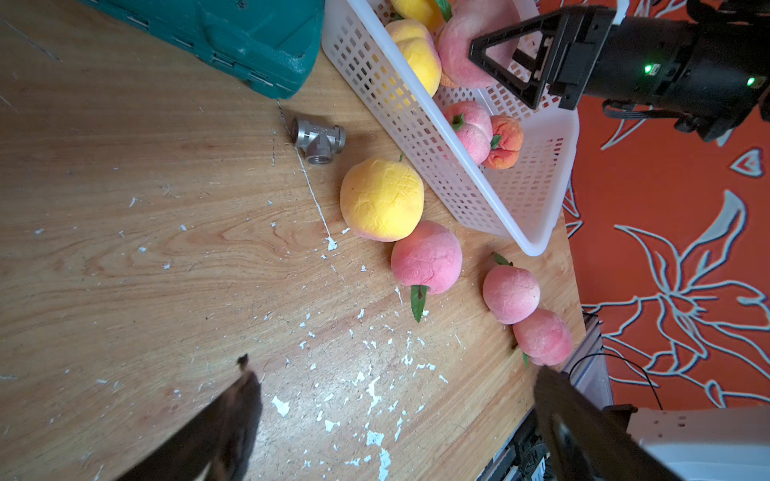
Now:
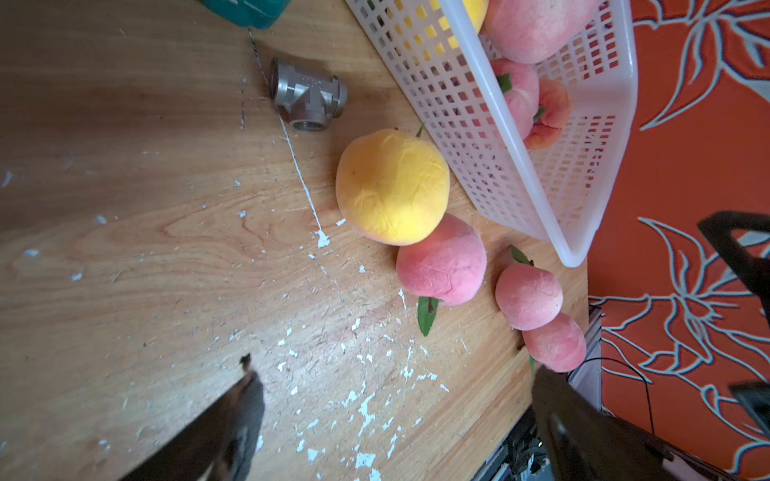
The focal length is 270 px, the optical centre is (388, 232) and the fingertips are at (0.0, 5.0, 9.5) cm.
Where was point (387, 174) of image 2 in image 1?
[375, 186]
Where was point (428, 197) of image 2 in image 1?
[406, 200]
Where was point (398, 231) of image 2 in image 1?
[386, 227]
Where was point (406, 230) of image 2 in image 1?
[392, 226]
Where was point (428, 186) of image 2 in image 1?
[405, 193]
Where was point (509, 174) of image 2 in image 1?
[471, 185]
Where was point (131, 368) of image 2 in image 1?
[197, 335]
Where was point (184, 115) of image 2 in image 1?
[236, 157]
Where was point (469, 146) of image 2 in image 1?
[439, 167]
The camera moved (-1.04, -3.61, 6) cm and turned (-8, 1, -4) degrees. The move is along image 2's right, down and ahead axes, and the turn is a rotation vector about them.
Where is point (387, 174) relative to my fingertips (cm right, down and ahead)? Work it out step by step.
Same point in image 1: (375, 186)
Lens distortion: small
Without the rotation = (375, 186) rotated by (8, -1, 4) degrees = (374, 145)
Parallax in y = 145 - 174 = -29 px
Pixels from centre = 145 - 232 = -87 px
Depth = (focal length * move down - pixels from centre * move ahead) / parallax = (270 * (-3.61) - (-87) * 6) / (-29) = (-974.7 - (-522)) / (-29) = -452.7 / (-29) = 15.6 cm
Right of the camera: about -0.1 cm
Down from the camera: about -3.2 cm
From the fingertips = (right, down, depth) - fingertips = (-0.1, -3.2, 15.6) - (0.0, 5.0, 9.5) = (-0.1, -8.2, 6.1) cm
Would the fingertips close on that exact spot? no
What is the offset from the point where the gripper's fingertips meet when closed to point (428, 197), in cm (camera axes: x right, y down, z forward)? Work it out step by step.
Same point in image 1: (406, 200)
Lens distortion: small
Without the rotation = (406, 200) rotated by (8, -1, 4) degrees = (405, 162)
Parallax in y = 162 - 197 = -35 px
Pixels from centre = 162 - 232 = -70 px
Depth = (focal length * move down - pixels from centre * move ahead) / parallax = (270 * (-3.61) - (-70) * 6) / (-35) = (-974.7 - (-420)) / (-35) = -554.7 / (-35) = 15.8 cm
Right of the camera = (x - centre x) * depth / focal length = (428 - 388) * 15.8 / 270 = 2.3 cm
Down from the camera = (y - centre y) * depth / focal length = (197 - 232) * 15.8 / 270 = -2.0 cm
From the fingertips = (right, down, depth) - fingertips = (2.3, -2.0, 15.8) - (0.0, 5.0, 9.5) = (2.3, -7.0, 6.3) cm
Would the fingertips close on that exact spot? no
